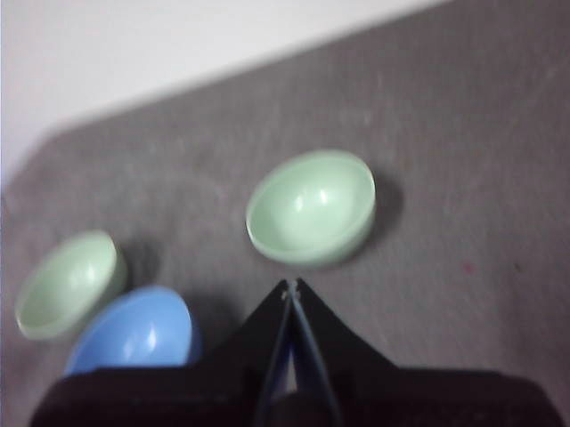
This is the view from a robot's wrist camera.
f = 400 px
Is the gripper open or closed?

The gripper looks closed, with its fingertips meeting.

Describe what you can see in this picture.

A dark gripper points towards a dark grey surface holding two pale green bowls and a blue bowl, with a pale area in the upper left corner.

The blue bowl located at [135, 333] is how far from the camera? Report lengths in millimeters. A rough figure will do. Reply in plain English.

Along the camera's viewing axis, the blue bowl located at [135, 333] is 424 mm out.

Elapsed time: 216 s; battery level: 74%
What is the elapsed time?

The elapsed time is 216 s.

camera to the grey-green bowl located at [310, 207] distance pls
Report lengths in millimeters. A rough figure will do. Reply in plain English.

From the viewpoint of this photo, the grey-green bowl located at [310, 207] is 439 mm away.

